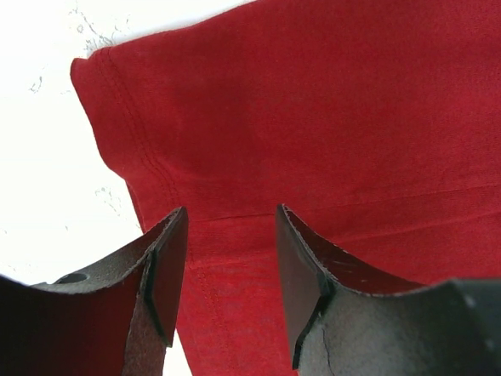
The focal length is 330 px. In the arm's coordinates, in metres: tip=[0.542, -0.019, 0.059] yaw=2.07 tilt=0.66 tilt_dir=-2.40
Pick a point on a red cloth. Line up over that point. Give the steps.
Red cloth: at (337, 99)
Where the gripper would land: (243, 190)
Gap right in the image: about 0.047 m
Gap up in the image: about 0.051 m
Image right, in the arm's axes = (cos(yaw), sin(yaw)) = (cos(2.07), sin(2.07)) = (-0.479, 0.878)
Image up, in the arm's axes = (-sin(yaw), cos(yaw)) = (-0.878, -0.479)
Move = gap right * image right + gap up * image up = 0.047 * (-0.479, 0.878) + 0.051 * (-0.878, -0.479) = (-0.067, 0.017) m
Goal = tip + move = (0.542, -0.019) + (-0.067, 0.017) = (0.475, -0.002) m
Distance to move = sqrt((-0.067)^2 + 0.017^2) = 0.069 m
Lined up already (within 0.02 m)? 0.069 >= 0.02, so no
